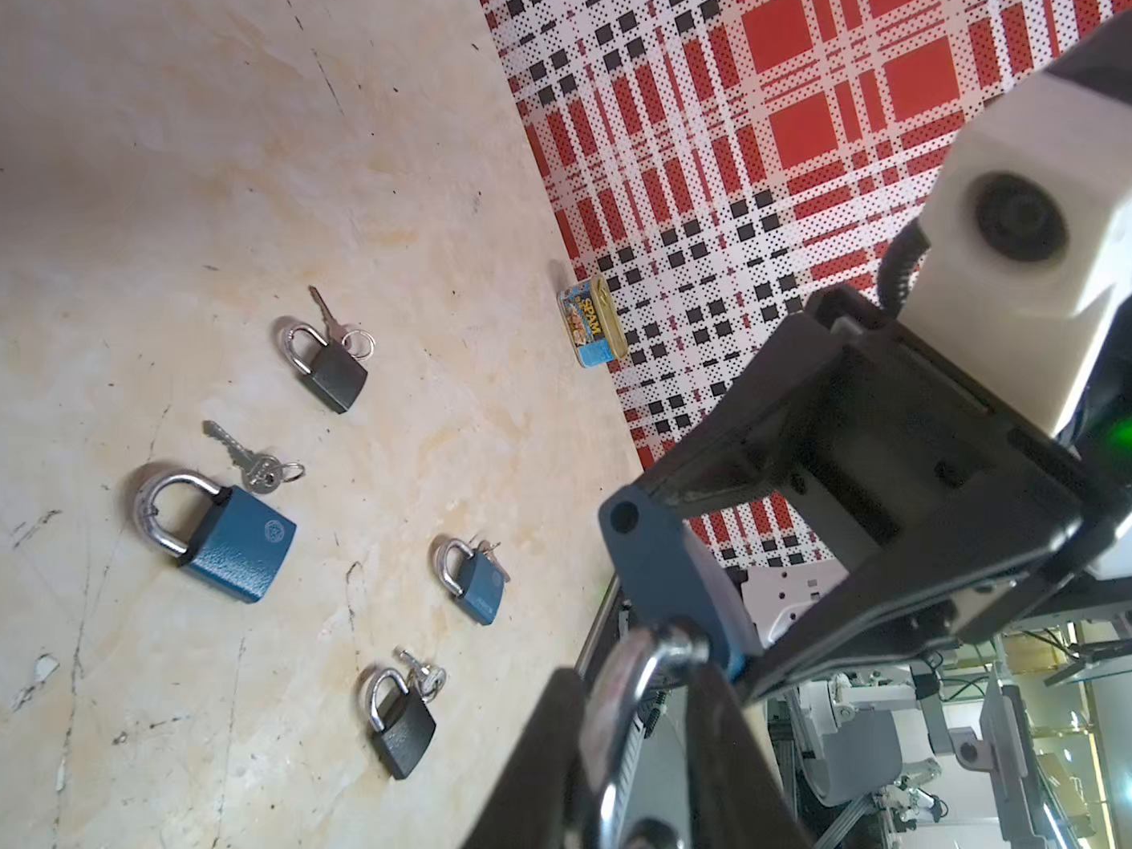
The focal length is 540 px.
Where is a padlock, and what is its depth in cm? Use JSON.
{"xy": [236, 548], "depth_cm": 23.6}
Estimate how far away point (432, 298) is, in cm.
43.1
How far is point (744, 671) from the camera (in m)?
0.12
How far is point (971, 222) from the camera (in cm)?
11.2
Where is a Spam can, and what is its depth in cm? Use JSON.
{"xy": [589, 310], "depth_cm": 65.3}
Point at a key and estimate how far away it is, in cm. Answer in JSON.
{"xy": [428, 676], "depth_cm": 32.9}
